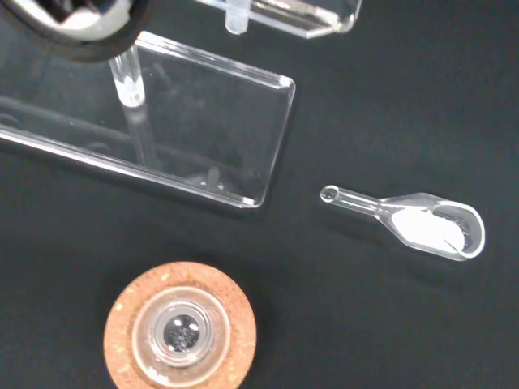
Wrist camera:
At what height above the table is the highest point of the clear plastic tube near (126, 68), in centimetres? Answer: about 5.2 cm
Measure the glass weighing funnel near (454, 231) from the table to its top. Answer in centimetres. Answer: about 2.3 cm
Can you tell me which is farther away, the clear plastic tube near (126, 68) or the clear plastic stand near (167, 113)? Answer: the clear plastic stand
